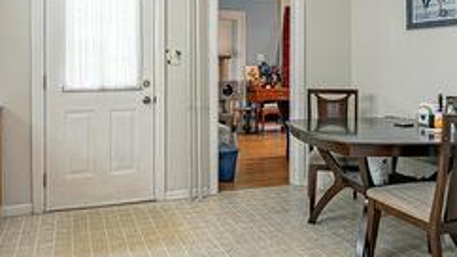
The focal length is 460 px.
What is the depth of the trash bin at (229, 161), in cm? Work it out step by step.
Edge pixels: (229, 146), (225, 182)
Real size ≈ 35.5 cm
Size in the image = √((229 - 225)² + (182 - 146)²) = 36 px
Depth = focal length × real size / size in the image = 460 × 35.5 / 36 = 453.6 cm
